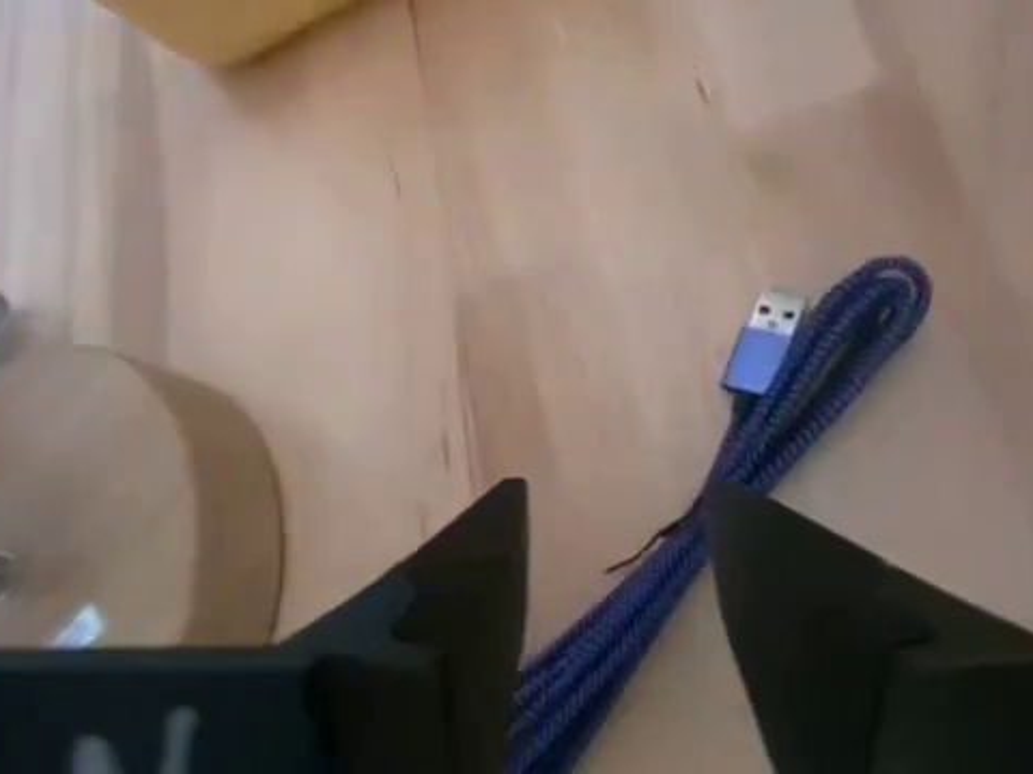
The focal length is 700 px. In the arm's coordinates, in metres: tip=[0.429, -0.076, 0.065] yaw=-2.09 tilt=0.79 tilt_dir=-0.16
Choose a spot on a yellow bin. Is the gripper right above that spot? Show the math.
Yellow bin: at (218, 31)
Spot straight below the gripper: (693, 566)
Gap right in the picture ~ -0.149 m
Gap up in the picture ~ 0.191 m
Picture right, in the arm's axes = (cos(yaw), sin(yaw)) = (cos(-2.09), sin(-2.09)) = (-0.496, -0.868)
Picture up, in the arm's axes = (-sin(yaw), cos(yaw)) = (0.868, -0.496)
Move = gap right * picture right + gap up * picture up = -0.149 * (-0.496, -0.868) + 0.191 * (0.868, -0.496) = (0.240, 0.035) m
Target = tip + move = (0.429, -0.076) + (0.240, 0.035) = (0.669, -0.041) m
Length of the move = sqrt(0.240**2 + 0.035**2) = 0.243 m
Lined up (within 0.02 m)? 0.243 >= 0.02, so no
